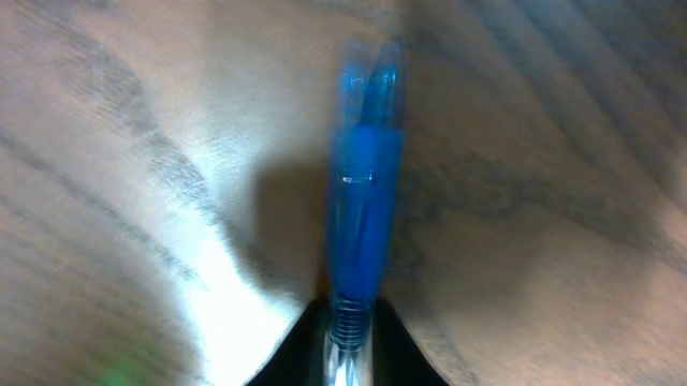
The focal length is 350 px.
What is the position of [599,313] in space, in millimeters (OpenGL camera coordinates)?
(73, -35, -99)

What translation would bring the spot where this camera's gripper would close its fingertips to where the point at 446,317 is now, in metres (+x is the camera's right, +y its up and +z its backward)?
(0.029, -0.002, -0.003)

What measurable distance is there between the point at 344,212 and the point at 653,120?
0.250 feet

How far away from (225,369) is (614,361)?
0.118m

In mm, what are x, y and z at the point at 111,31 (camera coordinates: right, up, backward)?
(-50, 34, -73)

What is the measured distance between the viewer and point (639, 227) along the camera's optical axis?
3.57 inches

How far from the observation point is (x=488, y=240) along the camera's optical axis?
9.1cm

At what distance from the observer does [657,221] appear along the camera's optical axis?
0.090m

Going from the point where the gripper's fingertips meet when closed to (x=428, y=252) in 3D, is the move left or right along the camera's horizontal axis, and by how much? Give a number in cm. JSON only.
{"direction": "right", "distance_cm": 2.3}

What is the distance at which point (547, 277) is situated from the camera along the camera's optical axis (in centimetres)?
9.5

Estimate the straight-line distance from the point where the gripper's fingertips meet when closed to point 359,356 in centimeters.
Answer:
1.2

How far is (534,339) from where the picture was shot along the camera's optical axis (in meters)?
0.102

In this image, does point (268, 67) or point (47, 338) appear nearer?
point (268, 67)

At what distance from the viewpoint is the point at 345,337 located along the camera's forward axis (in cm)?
9.2

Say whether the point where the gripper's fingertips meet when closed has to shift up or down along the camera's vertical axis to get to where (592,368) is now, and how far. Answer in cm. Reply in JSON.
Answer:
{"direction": "down", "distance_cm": 2.0}

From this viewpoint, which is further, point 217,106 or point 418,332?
point 418,332

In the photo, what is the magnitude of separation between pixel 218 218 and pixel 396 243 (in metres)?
0.046

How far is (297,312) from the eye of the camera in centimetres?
9.7

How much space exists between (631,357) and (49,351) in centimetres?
17.2

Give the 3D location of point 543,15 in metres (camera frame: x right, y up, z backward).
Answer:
(0.042, 0.038, -0.074)

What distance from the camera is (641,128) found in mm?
82

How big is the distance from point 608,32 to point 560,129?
0.072ft

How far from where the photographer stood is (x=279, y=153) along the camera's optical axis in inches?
3.24

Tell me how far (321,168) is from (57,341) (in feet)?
0.300
